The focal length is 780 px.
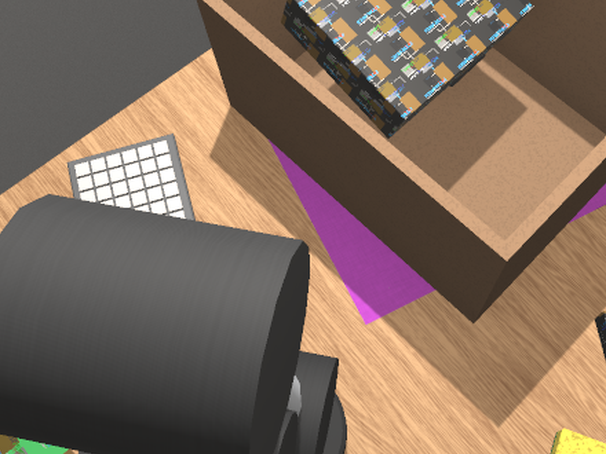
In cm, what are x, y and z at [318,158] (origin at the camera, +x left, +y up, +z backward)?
(-1.8, 7.5, -85.2)

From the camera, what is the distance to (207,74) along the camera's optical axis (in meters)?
0.995

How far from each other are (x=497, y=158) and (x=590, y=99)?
0.127 m

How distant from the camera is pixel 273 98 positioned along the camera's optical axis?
32.32 inches

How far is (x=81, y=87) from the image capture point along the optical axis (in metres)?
1.173

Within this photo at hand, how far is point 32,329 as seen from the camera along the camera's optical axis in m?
0.297

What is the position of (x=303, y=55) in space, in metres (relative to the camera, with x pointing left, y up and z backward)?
(-0.001, 0.218, -0.991)

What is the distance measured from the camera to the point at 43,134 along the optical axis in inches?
47.10

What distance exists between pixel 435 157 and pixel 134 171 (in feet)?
1.176

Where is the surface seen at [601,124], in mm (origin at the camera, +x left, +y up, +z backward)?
(-357, 123, -913)

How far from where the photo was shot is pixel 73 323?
0.294 meters

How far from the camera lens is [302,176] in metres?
0.934

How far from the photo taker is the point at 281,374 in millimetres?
340

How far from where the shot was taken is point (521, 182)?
907 millimetres
